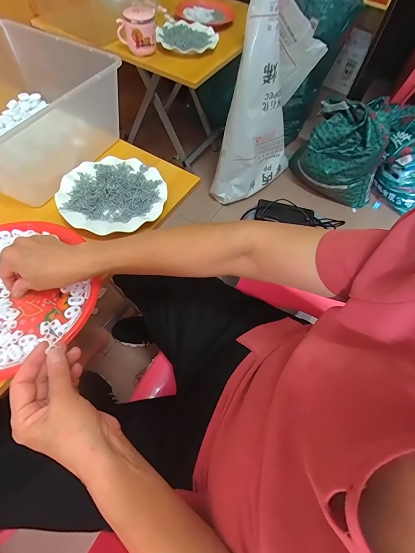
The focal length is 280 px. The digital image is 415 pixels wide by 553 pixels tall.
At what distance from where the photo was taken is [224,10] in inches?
35.12

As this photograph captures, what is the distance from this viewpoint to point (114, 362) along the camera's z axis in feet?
2.751

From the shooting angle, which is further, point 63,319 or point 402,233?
point 63,319

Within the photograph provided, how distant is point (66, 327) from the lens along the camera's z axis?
1.251 ft

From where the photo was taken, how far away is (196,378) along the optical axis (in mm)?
491

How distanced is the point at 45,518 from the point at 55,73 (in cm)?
77.8

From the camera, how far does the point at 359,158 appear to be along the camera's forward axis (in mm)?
1008

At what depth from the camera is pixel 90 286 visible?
1.321ft

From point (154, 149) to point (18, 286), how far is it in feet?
3.303

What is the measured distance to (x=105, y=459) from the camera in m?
0.248

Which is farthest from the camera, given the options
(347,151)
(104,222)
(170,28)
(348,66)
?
(348,66)

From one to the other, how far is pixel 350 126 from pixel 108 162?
2.844 ft

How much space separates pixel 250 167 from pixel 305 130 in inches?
18.22

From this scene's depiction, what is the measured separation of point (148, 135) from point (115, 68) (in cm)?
74.9

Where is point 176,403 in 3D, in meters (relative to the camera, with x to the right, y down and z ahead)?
(-0.053, 0.219, 0.478)

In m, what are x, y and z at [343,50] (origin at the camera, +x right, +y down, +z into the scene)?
(0.624, -1.036, 1.270)

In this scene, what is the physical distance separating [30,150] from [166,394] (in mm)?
527

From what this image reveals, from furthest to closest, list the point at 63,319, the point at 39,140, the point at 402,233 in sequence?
the point at 39,140
the point at 63,319
the point at 402,233

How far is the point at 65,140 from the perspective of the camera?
56.2 centimetres

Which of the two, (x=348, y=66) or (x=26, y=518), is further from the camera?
(x=348, y=66)

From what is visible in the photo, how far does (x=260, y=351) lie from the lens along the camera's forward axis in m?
0.370

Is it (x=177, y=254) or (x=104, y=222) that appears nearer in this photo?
(x=177, y=254)

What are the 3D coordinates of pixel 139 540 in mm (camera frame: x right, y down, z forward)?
(-60, 232, 243)
